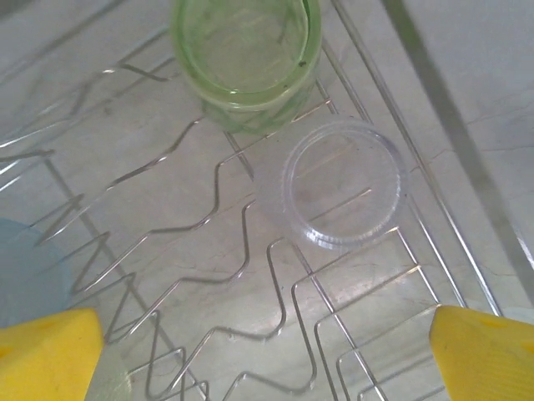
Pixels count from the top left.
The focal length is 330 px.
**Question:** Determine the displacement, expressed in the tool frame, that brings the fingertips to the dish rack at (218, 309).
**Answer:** In the end effector's own frame, reaching the dish rack at (218, 309) takes a move of 0.034 meters to the left, 0.109 meters down and 0.118 meters forward.

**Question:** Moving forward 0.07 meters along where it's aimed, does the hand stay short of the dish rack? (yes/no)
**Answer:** Yes

